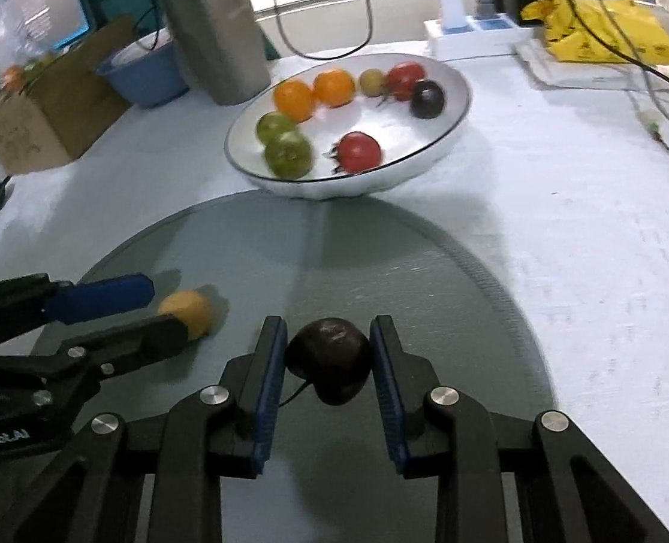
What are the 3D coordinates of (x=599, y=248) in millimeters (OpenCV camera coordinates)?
(132, -7, 149)

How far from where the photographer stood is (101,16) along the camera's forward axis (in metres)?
0.414

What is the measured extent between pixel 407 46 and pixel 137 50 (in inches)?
14.49

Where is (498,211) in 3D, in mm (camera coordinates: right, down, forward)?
(88, -30, 182)

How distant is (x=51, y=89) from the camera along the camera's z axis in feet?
1.061

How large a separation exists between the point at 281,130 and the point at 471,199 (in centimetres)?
14.0

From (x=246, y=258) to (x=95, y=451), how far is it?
15.5 centimetres

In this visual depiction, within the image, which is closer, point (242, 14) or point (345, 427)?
point (345, 427)

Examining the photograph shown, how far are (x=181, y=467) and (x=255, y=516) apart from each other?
0.085 m

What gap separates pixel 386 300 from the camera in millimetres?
167

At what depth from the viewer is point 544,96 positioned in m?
0.233

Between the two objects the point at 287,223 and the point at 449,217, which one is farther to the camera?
the point at 287,223

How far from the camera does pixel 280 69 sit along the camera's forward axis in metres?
0.392

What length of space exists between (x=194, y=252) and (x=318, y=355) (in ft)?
0.468

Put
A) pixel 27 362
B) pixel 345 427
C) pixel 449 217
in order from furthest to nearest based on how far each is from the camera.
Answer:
pixel 449 217
pixel 345 427
pixel 27 362

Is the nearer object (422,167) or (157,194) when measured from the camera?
(422,167)

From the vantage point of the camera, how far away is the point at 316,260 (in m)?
0.193

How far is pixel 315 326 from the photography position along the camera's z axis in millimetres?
117

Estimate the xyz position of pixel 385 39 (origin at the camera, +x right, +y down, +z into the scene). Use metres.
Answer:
(0.271, -1.178, 1.604)

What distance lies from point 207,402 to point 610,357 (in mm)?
149

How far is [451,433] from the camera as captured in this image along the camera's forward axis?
0.071 m

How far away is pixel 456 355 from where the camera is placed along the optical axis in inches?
5.58

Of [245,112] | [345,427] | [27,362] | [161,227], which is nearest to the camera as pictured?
[27,362]
